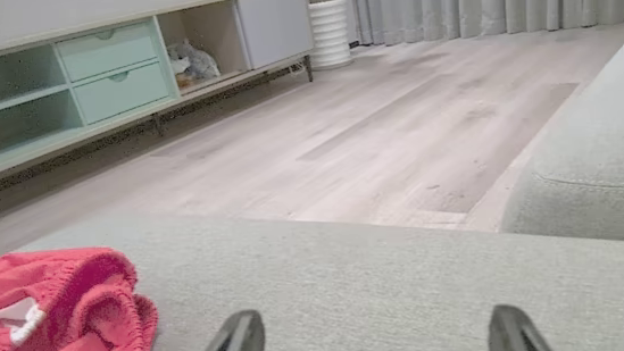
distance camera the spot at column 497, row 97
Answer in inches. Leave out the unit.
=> 85.1
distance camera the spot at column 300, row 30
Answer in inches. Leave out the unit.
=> 121.1
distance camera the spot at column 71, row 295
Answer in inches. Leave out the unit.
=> 11.4
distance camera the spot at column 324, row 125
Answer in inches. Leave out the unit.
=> 89.0
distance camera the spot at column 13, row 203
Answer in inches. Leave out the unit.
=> 81.1
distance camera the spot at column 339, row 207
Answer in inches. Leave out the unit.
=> 56.8
